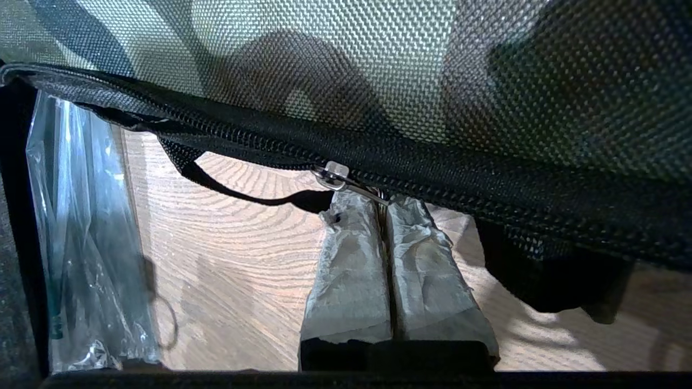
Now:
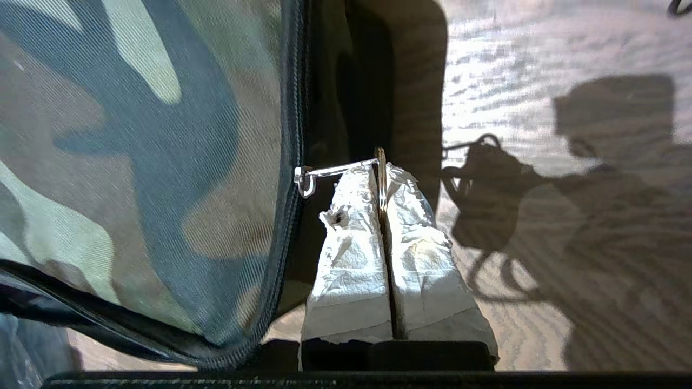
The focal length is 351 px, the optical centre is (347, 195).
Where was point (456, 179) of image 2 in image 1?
out of view
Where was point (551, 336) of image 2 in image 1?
out of view
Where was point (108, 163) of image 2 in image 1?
out of view
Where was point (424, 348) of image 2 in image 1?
on the gripper
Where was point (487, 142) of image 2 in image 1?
out of view
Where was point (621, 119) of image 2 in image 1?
out of view
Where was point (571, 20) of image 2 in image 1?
out of view
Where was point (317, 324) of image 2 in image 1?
on the gripper
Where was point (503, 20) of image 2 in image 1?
out of view
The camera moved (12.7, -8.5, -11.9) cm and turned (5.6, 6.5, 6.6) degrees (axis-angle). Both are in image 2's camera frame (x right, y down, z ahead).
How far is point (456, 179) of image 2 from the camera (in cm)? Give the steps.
In image 1: out of view, so can't triangulate
Depth by eye ≈ 25.5 cm
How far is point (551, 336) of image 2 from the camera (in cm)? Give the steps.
In image 1: out of view, so can't triangulate
Depth by eye ≈ 24.6 cm
